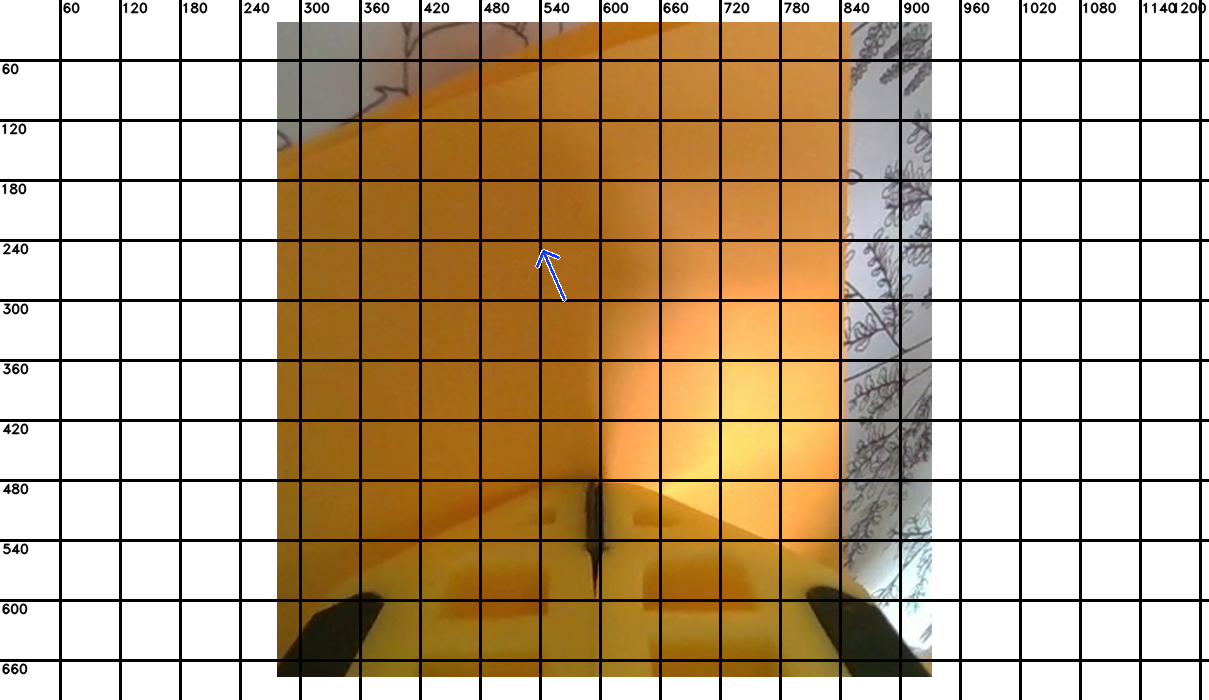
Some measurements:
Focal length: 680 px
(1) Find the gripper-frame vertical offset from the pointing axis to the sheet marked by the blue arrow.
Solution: Up 0.041 m
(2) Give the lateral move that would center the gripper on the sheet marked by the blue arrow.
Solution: Left 0.006 m
